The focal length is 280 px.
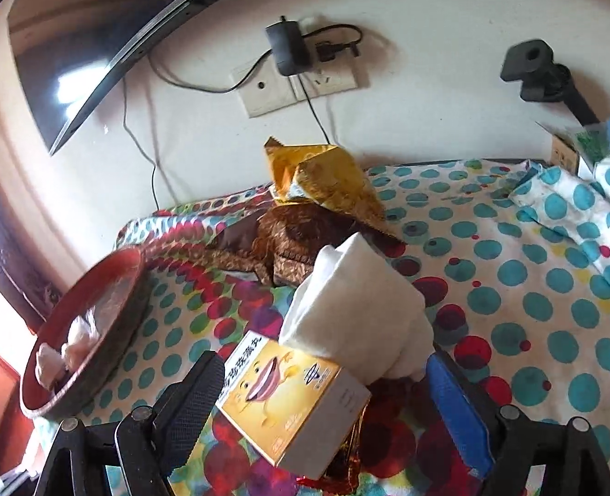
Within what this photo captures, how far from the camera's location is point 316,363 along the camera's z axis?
115 mm

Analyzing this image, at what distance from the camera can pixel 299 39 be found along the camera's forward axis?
0.907ft

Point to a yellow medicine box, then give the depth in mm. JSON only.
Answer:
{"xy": [290, 402], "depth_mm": 107}

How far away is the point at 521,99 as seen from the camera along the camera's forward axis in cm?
24.3

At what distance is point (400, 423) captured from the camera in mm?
117

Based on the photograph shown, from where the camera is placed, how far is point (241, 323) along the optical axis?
22.9 centimetres

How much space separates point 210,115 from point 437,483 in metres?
0.512

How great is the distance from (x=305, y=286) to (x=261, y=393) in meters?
0.062

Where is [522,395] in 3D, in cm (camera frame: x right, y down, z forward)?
(11.6, 7.6, 10.2)

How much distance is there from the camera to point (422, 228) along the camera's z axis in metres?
0.241

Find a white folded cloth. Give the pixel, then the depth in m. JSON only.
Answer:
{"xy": [359, 314], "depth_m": 0.117}

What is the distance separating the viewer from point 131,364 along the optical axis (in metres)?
0.236

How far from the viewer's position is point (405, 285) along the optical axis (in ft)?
0.421

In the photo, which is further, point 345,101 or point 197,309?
point 345,101

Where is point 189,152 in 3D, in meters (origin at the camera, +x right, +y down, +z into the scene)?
(-0.214, -0.179, 0.474)

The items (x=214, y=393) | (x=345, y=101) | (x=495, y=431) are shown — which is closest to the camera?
(x=495, y=431)

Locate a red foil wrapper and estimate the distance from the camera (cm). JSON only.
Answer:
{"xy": [340, 466], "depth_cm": 10.3}

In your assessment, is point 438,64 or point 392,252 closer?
point 392,252

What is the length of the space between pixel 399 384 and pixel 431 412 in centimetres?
2.5

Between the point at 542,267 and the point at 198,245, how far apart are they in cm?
39.9
